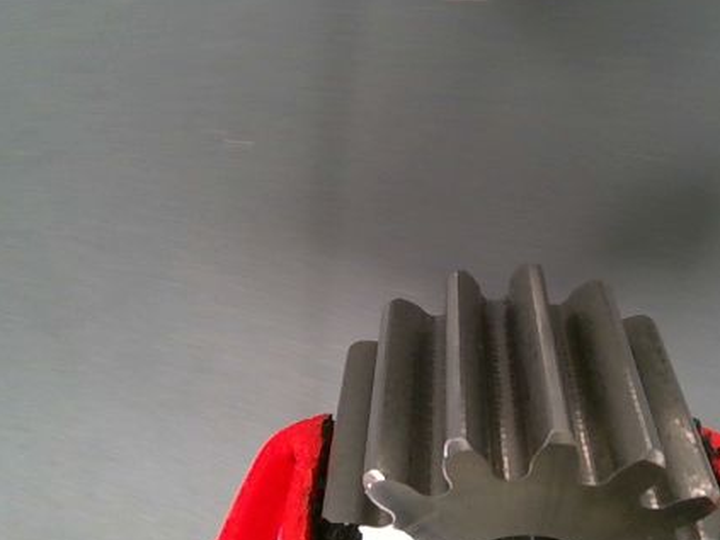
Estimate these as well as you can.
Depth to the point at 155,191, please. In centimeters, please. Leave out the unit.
14.3
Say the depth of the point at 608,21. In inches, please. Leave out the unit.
4.4
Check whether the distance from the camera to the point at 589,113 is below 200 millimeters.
yes
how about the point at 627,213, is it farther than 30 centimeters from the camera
no
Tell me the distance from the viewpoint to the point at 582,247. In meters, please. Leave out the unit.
0.138
